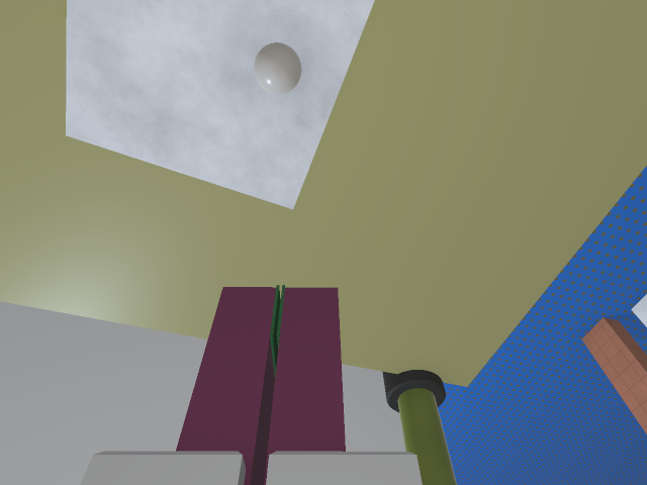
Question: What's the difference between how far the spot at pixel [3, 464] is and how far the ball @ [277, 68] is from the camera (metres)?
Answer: 0.173 metres.

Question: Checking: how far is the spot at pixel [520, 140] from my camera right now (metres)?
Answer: 0.388 metres.

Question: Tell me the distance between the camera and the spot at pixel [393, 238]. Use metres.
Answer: 0.456 metres.

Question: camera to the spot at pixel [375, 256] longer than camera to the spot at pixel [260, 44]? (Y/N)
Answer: Y.

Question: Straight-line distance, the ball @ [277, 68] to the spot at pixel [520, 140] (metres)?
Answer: 0.244 metres.

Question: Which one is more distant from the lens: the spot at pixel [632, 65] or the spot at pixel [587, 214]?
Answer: The spot at pixel [587, 214].

